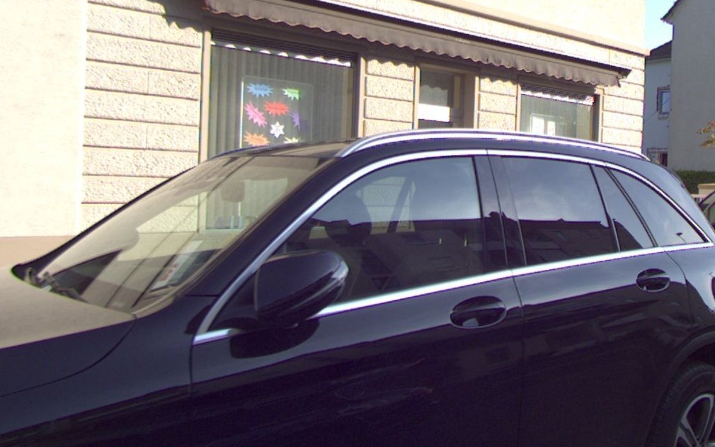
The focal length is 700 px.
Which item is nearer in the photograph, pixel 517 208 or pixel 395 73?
pixel 517 208

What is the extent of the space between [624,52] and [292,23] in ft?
22.0

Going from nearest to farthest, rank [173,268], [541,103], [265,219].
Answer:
1. [265,219]
2. [173,268]
3. [541,103]

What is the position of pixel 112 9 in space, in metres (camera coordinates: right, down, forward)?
(-2.46, -2.07, 7.21)

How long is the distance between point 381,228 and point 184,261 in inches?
37.0

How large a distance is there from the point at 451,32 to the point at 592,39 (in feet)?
11.4

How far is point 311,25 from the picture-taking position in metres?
8.44

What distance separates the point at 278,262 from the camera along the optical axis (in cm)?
343

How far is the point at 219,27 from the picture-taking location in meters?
7.96

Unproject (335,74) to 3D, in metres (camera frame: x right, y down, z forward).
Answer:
(-0.28, -1.95, 9.48)

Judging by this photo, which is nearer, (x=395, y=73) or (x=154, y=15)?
(x=154, y=15)

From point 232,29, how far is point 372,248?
541 centimetres

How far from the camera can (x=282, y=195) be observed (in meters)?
2.10

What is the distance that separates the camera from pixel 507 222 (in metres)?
2.38

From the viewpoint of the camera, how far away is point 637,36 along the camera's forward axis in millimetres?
12254

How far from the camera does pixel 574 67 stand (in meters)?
10.9

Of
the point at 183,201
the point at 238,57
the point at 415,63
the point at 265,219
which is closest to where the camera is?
the point at 265,219

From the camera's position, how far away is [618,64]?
11616mm

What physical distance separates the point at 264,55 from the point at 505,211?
699 cm

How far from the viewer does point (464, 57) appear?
9.90 m

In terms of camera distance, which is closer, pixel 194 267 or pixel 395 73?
pixel 194 267

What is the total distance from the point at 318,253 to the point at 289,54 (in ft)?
17.8

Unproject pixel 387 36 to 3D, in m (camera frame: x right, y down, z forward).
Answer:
(0.39, -2.29, 8.82)
